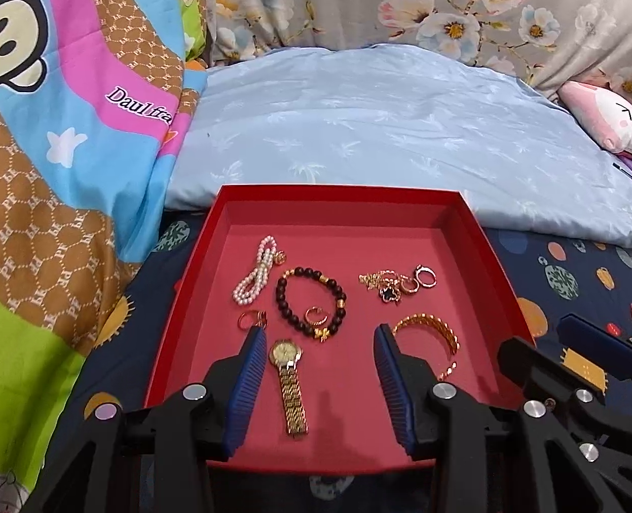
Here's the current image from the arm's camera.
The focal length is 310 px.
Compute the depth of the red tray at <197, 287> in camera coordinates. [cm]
~22.7 cm
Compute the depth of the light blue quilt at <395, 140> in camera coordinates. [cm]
~40.5 cm
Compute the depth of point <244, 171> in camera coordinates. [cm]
~32.7 cm
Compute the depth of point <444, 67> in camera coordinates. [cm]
~78.2 cm
